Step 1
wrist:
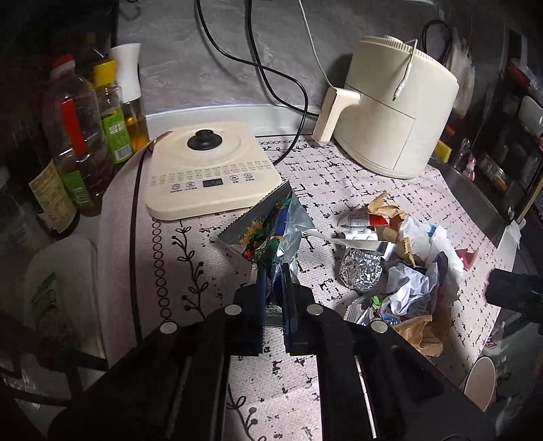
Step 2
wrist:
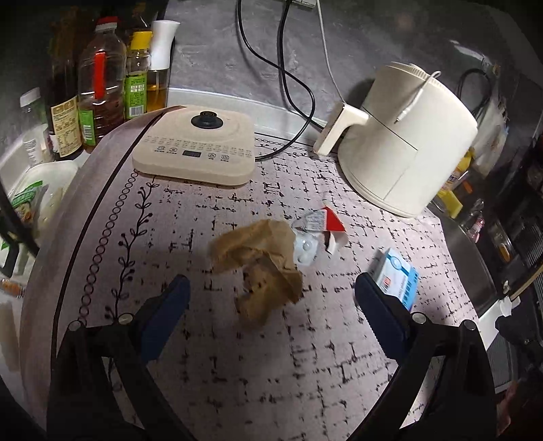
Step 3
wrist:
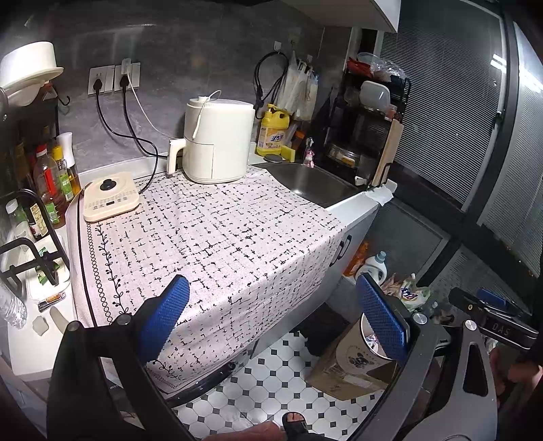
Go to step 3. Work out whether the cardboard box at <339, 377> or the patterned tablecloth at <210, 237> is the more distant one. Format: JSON {"result": "cardboard box"}
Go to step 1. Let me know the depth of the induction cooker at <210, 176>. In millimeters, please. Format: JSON {"result_mm": 251}
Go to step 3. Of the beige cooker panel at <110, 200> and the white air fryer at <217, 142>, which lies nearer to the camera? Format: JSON {"result": "beige cooker panel"}
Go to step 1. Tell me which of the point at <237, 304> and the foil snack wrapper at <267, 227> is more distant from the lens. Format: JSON {"result": "foil snack wrapper at <267, 227>"}
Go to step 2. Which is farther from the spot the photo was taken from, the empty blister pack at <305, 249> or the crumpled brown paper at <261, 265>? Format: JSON {"result": "empty blister pack"}
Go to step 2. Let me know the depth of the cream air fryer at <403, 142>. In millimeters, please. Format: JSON {"result_mm": 260}
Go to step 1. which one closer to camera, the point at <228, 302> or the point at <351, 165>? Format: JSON {"result": "point at <228, 302>"}
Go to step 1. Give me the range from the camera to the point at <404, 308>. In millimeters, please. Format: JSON {"result_mm": 146}
